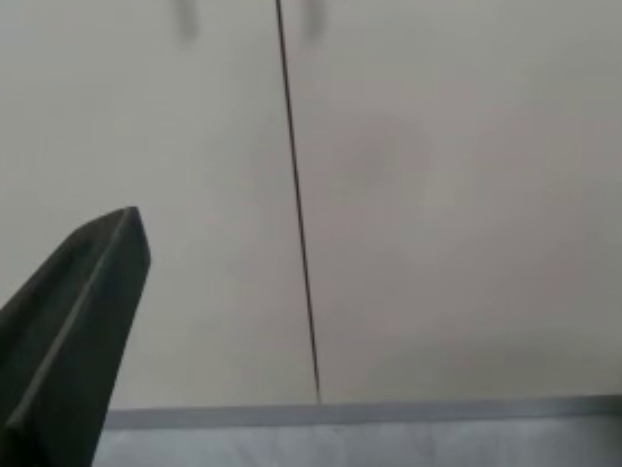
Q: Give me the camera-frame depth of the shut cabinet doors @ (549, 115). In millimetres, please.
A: 494
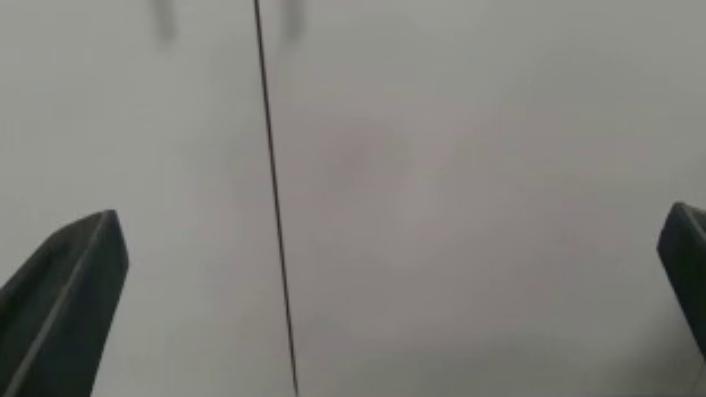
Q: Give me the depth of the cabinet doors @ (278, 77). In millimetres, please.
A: 478
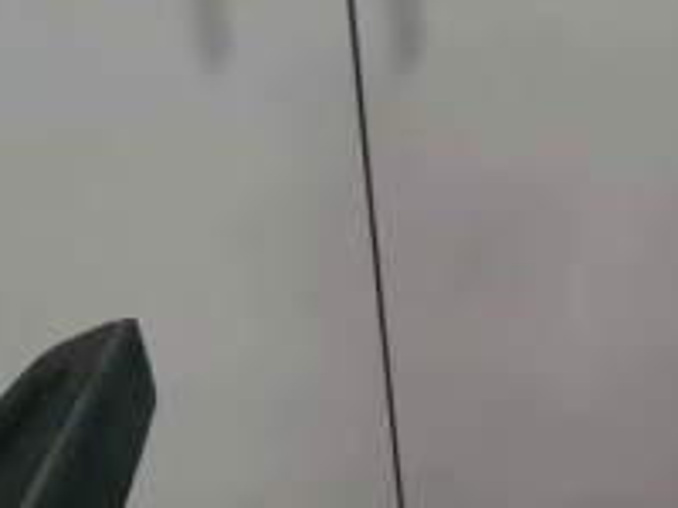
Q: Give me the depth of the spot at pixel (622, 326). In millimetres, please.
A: 543
